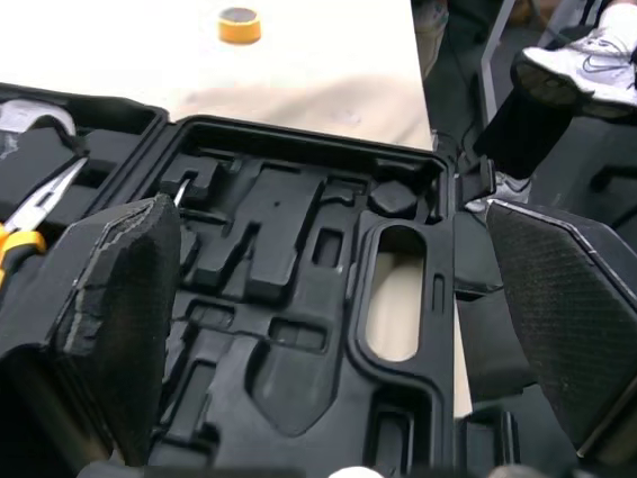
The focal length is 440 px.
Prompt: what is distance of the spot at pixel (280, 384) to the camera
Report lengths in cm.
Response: Its depth is about 20cm.

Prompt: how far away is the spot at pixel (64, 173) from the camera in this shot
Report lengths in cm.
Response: It's roughly 26cm from the lens.

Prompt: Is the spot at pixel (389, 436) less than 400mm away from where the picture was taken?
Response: yep

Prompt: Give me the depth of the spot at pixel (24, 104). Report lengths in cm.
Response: Roughly 30cm from the viewpoint.

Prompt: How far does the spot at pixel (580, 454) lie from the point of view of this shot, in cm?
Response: 7cm.

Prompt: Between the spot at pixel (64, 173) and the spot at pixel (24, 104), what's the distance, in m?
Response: I'd say 0.09m.

